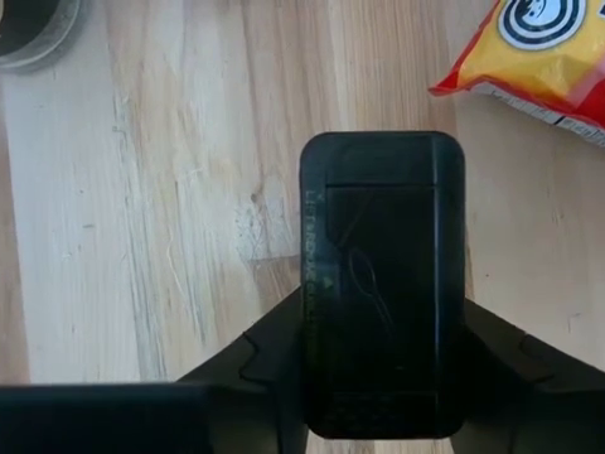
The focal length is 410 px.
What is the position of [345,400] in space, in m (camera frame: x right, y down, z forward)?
(0.008, 0.031, 0.072)

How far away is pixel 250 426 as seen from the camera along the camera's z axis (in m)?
0.048

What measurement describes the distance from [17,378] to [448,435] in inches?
6.65

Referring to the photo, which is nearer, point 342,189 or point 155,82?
point 342,189

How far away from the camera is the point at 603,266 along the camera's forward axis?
0.475ft

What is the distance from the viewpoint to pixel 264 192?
0.522ft

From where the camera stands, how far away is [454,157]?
0.243 feet

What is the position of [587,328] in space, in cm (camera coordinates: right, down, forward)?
(10.9, 3.9, 14.5)

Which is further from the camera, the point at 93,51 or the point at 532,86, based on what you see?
the point at 93,51

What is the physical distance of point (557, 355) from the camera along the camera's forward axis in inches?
2.50

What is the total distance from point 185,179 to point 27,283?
0.075 metres

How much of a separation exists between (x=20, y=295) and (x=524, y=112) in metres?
0.208

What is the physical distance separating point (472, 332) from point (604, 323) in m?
0.111

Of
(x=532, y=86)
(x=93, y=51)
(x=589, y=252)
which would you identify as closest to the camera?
(x=532, y=86)

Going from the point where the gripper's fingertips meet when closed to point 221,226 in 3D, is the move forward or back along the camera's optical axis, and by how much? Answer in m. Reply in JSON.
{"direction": "forward", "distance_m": 0.053}

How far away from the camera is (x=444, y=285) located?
0.234ft

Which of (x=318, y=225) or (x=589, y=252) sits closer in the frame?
(x=318, y=225)

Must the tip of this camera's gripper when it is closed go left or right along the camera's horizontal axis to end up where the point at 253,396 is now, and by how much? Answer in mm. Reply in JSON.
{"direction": "left", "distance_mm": 25}

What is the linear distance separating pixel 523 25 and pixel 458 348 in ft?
0.323

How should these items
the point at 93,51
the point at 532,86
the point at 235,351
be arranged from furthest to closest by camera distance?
1. the point at 93,51
2. the point at 532,86
3. the point at 235,351

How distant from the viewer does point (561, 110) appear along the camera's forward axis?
0.384 feet

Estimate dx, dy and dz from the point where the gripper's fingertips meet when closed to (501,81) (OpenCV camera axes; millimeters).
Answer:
(41, -65, 12)

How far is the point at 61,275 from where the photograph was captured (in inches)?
6.56

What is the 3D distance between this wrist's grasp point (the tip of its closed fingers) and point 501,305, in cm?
7.0

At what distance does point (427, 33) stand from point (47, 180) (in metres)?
0.159

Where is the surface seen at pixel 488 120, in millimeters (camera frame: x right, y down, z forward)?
(71, -41, 150)

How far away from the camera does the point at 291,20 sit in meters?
0.159
